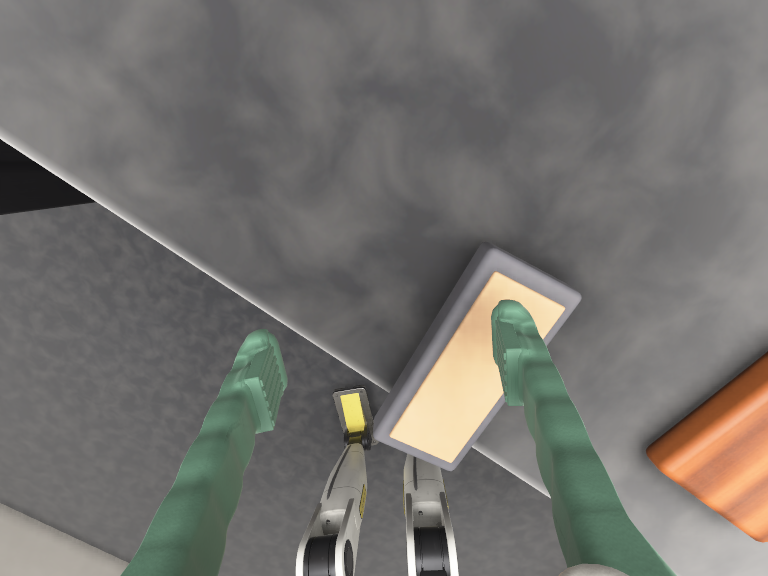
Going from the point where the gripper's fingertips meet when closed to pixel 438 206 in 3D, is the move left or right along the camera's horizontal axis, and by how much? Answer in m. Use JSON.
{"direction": "right", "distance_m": 0.029}

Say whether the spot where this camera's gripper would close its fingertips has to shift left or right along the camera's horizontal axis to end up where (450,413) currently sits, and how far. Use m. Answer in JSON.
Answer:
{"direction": "right", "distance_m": 0.039}

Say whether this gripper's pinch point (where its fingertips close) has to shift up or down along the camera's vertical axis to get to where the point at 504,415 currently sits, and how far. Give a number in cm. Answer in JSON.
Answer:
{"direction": "down", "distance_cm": 5.8}

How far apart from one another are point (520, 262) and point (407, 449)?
13.4 cm

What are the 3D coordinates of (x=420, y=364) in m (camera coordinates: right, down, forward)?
(0.021, 0.044, 0.210)

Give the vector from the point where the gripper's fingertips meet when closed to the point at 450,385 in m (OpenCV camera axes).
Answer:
(0.038, 0.028, 0.035)

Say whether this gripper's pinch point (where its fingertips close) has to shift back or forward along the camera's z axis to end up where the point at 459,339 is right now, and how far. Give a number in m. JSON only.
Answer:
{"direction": "forward", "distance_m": 0.025}

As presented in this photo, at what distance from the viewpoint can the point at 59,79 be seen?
18.3 centimetres

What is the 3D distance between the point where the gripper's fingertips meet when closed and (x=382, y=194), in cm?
8.3

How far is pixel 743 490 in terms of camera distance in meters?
0.23

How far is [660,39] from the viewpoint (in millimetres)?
173

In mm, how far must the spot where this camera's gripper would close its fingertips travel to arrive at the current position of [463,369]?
57

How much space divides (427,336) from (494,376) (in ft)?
0.14

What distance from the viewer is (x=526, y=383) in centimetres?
11.9

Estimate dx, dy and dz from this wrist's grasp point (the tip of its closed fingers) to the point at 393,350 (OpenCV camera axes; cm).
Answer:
(0.5, 1.2, 5.6)

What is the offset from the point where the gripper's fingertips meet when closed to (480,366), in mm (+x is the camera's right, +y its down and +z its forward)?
(54, 16, 30)

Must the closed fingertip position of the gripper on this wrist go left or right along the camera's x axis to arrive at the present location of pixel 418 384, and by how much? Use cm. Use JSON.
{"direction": "right", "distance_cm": 2.0}

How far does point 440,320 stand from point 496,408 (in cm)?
6.5

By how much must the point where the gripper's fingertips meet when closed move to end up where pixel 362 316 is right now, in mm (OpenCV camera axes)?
(-14, -11, 49)

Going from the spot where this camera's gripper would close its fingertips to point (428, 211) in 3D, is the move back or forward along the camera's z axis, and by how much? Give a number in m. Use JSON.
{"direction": "forward", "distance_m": 0.027}
